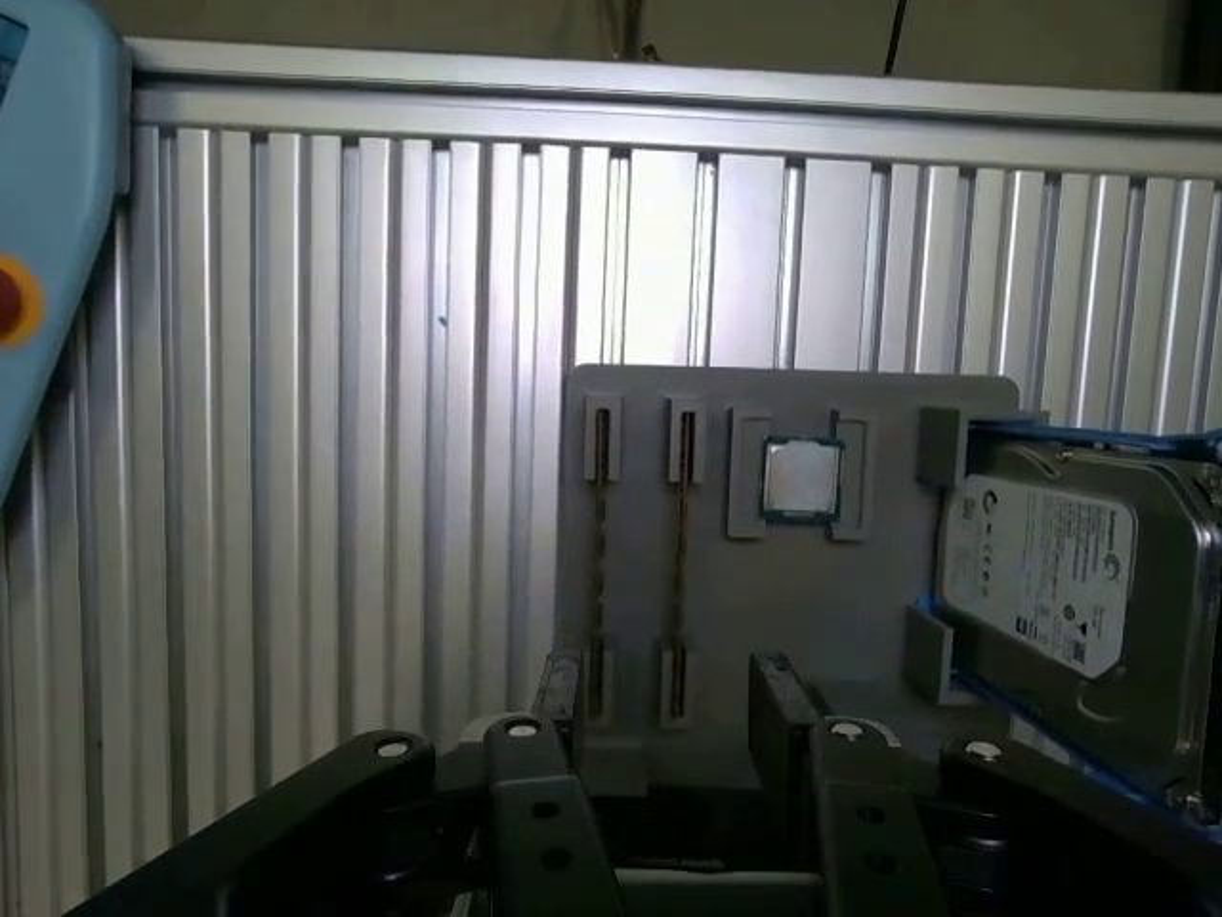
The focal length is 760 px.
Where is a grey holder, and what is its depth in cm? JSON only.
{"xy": [869, 612], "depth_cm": 34.8}
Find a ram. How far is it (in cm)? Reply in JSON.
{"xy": [682, 554], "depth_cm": 34.0}
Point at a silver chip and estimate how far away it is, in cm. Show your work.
Location: (802, 480)
Opposite edges: (798, 520), (803, 440)
Size in pixels = sqrt((803 - 798)**2 + (520 - 440)**2) = 80 px
Real size ~ 3.6 cm
Distance = focal length * real size / size in pixels = 760 * 3.6 / 80 = 34.2 cm
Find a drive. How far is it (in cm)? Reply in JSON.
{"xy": [1070, 575], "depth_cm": 25.2}
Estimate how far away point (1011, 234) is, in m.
0.34
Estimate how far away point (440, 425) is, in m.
0.34
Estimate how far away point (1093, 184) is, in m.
0.34
